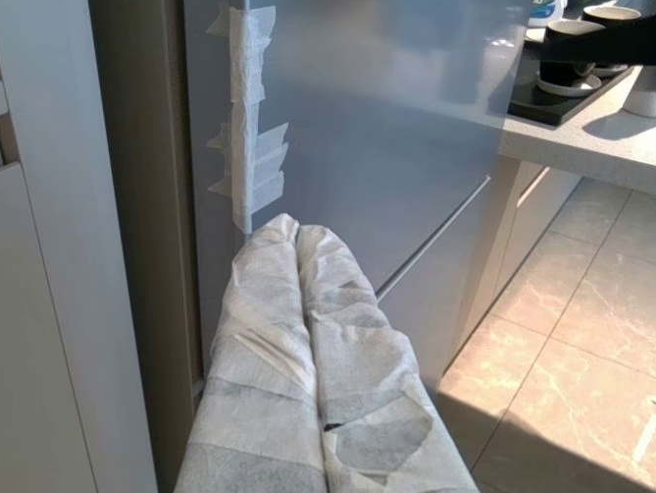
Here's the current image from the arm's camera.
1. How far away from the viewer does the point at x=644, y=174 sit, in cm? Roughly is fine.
Looks like 80 centimeters.
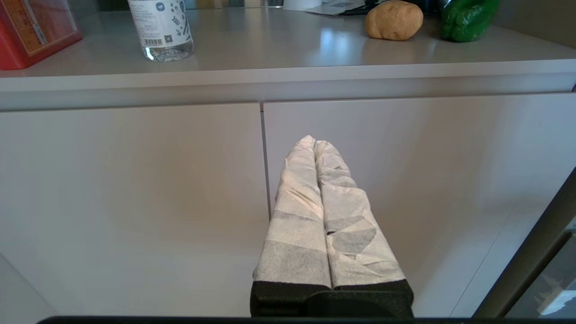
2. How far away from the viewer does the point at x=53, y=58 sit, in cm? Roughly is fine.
Looks like 42 centimeters.
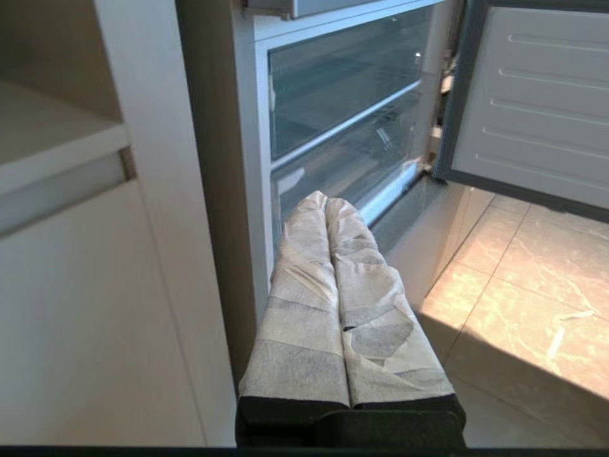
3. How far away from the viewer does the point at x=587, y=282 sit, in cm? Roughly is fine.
Looks like 169 centimeters.
